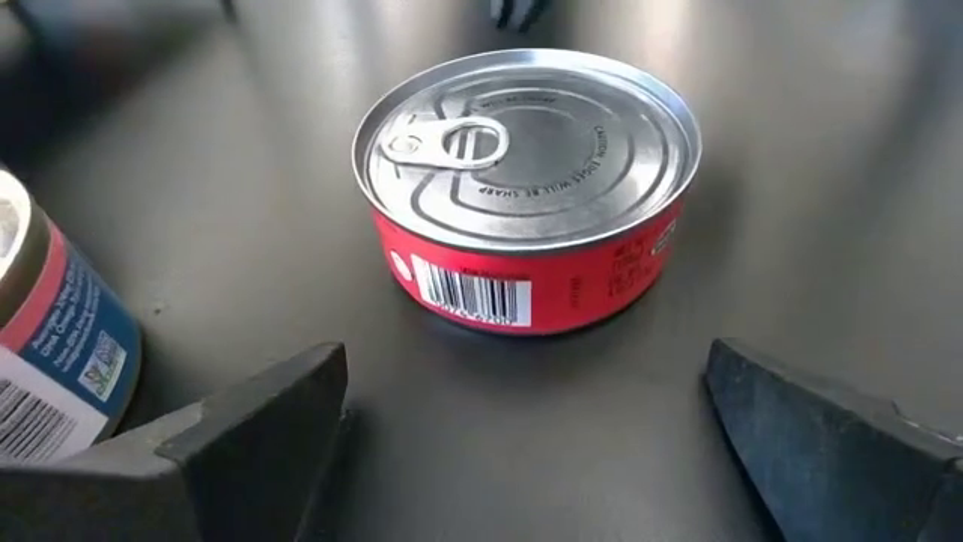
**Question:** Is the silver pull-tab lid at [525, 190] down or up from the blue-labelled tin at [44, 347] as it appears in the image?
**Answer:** Up.

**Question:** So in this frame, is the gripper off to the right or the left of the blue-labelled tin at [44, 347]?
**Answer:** Right.

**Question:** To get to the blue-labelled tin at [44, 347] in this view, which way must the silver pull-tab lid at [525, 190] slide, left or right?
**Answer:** Left.

